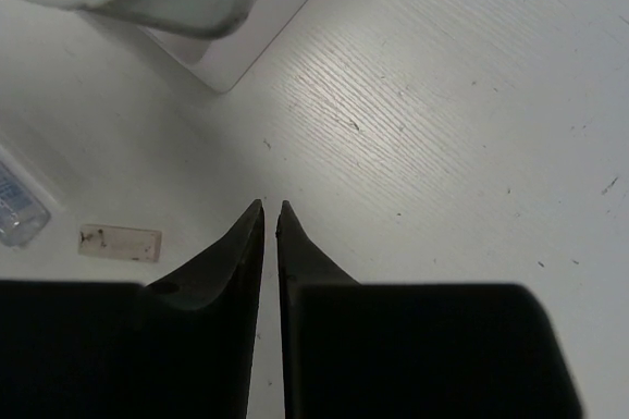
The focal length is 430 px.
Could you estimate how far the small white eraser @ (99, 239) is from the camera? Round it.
About 12 in.
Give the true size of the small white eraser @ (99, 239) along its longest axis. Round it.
About 2 in.
